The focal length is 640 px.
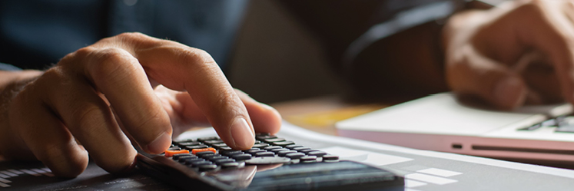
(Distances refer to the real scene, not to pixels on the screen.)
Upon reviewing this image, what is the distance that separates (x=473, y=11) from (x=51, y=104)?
0.66 metres

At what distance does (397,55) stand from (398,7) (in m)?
0.09

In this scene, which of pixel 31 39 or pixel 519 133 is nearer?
pixel 519 133

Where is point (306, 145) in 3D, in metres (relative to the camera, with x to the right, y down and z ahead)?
(0.01, 0.04, 0.47)

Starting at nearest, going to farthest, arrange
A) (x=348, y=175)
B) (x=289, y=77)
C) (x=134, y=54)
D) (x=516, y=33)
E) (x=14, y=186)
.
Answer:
(x=348, y=175), (x=14, y=186), (x=134, y=54), (x=516, y=33), (x=289, y=77)

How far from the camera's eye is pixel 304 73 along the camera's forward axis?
1454 mm

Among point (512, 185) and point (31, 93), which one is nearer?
point (512, 185)

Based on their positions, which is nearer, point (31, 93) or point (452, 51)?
point (31, 93)

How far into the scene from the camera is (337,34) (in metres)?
1.13

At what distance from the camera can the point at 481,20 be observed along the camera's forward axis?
0.79 m

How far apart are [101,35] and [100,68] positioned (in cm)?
52

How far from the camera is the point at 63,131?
408 mm

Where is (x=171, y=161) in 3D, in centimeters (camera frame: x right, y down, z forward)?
(-6, 4, 36)

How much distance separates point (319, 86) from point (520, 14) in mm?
825

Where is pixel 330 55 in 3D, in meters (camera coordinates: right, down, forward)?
(0.08, -0.07, 1.18)

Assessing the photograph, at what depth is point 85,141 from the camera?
0.39 metres

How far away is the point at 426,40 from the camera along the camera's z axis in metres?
0.95

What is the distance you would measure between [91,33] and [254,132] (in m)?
0.52

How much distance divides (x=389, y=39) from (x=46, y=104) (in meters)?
0.64

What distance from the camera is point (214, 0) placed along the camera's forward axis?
1028mm

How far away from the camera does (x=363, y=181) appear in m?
0.29

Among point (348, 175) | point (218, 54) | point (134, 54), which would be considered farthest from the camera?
point (218, 54)

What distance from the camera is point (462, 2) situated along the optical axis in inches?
35.8
